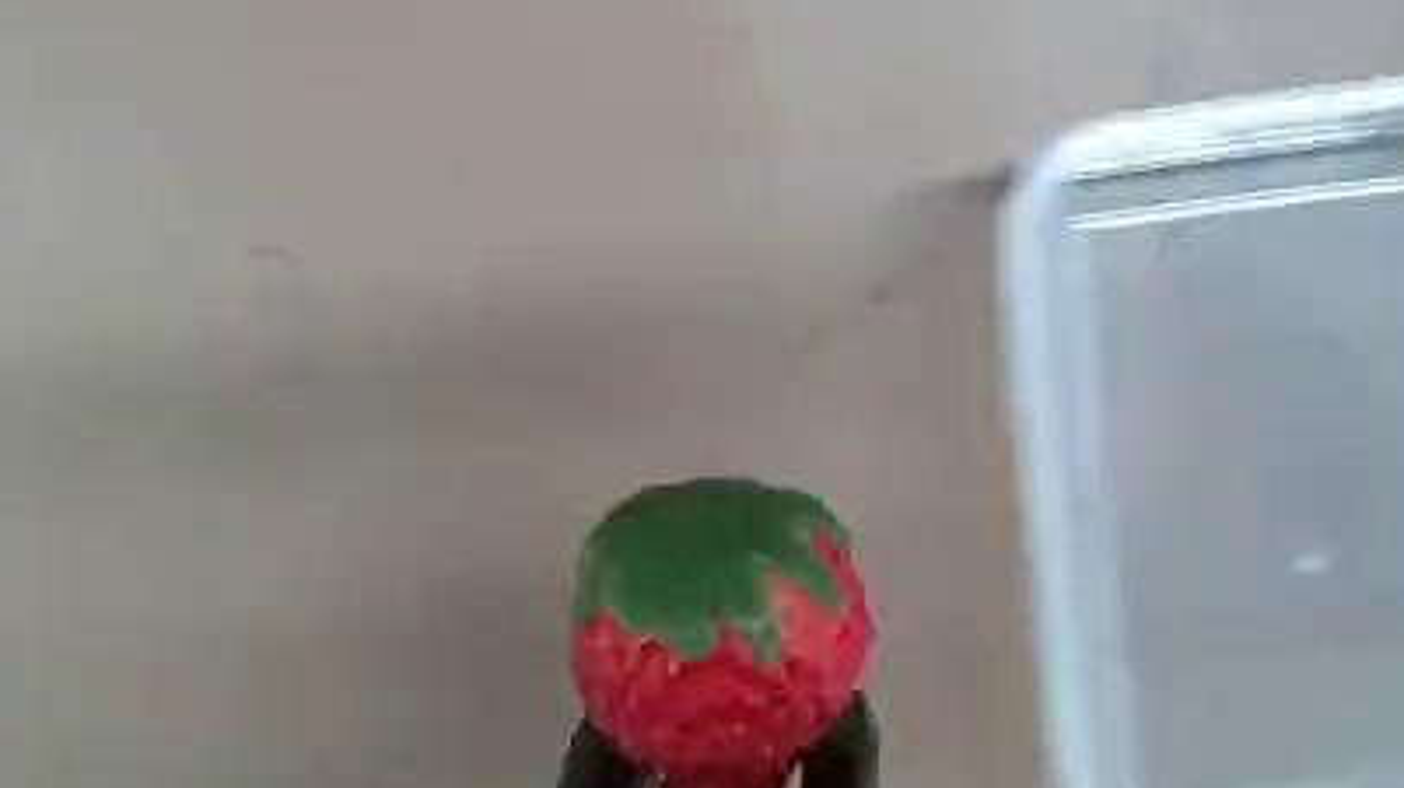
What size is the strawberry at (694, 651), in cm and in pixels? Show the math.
Physical span ≈ 3.5 cm
Endpoints: (614, 745), (821, 503)
Apparent span = √((821 - 614)² + (745 - 503)²) = 318 px
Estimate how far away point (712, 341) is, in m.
0.29
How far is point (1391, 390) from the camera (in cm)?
29.0
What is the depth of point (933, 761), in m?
0.30
